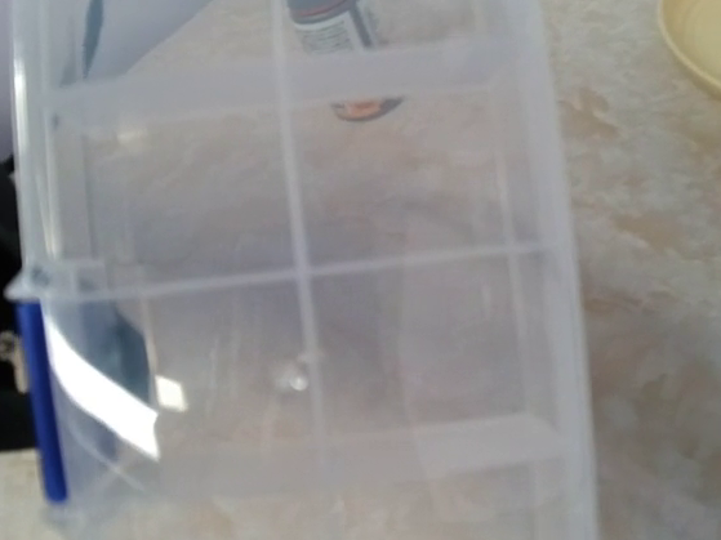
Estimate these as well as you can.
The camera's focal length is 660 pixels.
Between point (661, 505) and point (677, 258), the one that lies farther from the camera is point (677, 258).
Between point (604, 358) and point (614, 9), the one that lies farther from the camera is point (614, 9).
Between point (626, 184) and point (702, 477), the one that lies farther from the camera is point (626, 184).
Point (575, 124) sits 0.377m from the camera.
